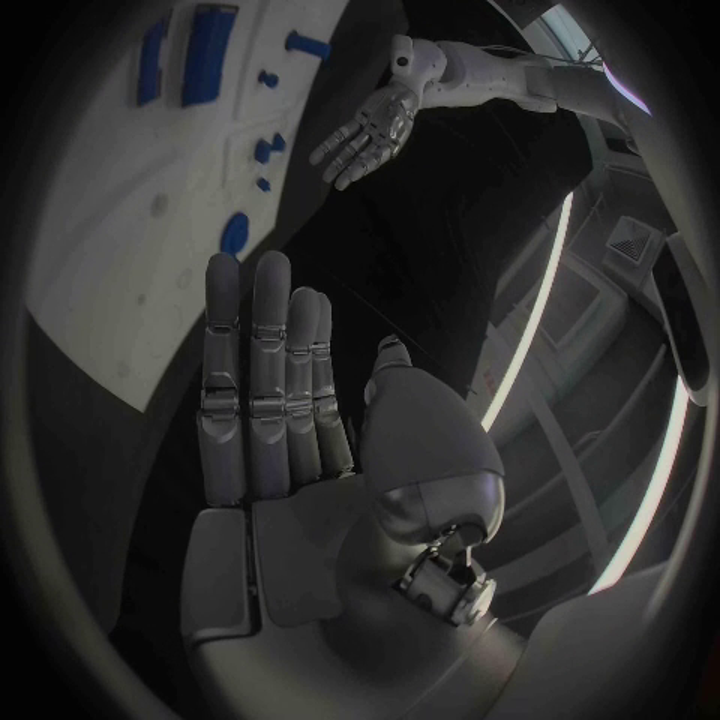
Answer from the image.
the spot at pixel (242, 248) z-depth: 36.7 centimetres
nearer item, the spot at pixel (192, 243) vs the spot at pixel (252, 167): The spot at pixel (192, 243)
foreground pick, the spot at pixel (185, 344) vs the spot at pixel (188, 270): The spot at pixel (188, 270)
